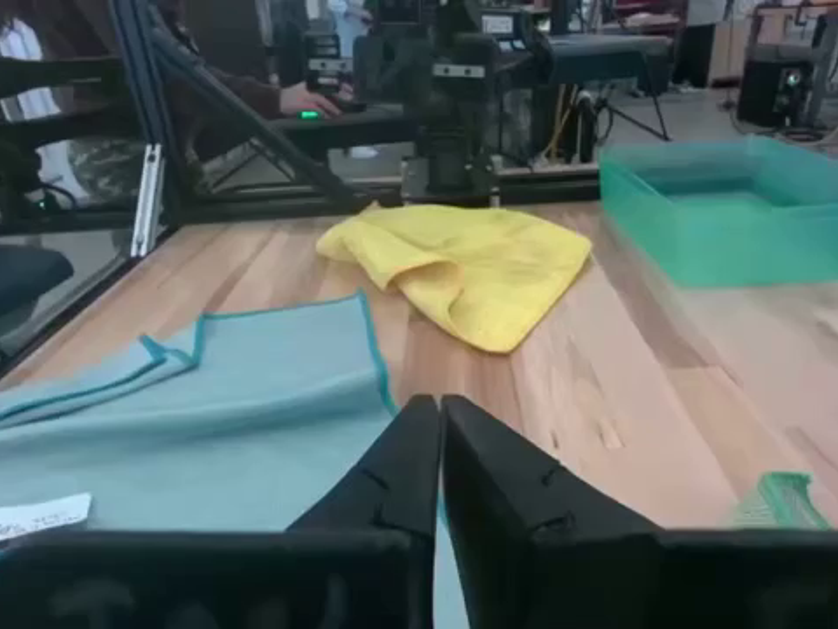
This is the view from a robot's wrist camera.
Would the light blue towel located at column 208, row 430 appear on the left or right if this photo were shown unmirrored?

left

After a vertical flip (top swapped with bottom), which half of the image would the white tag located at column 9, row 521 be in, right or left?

left

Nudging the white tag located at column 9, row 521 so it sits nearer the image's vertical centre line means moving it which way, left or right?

right

